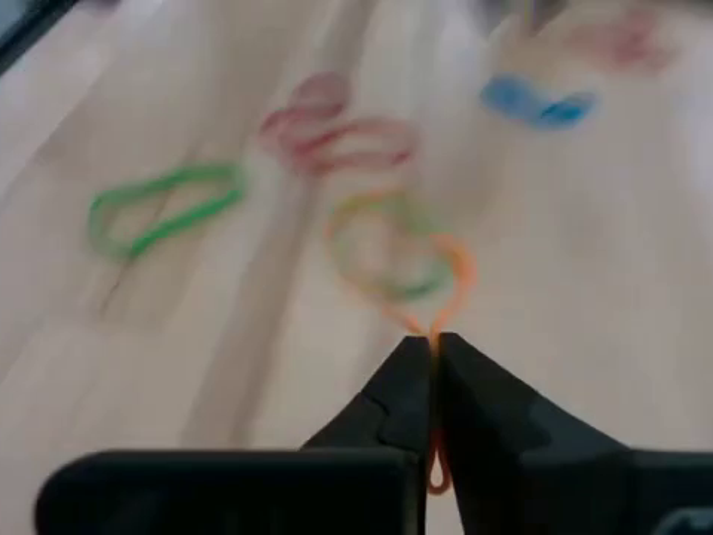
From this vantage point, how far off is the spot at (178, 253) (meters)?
0.222
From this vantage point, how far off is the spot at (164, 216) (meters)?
0.233
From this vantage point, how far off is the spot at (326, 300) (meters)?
0.218
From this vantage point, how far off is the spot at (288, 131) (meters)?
0.275
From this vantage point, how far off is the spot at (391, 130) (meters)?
0.287
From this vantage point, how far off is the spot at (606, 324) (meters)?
0.229
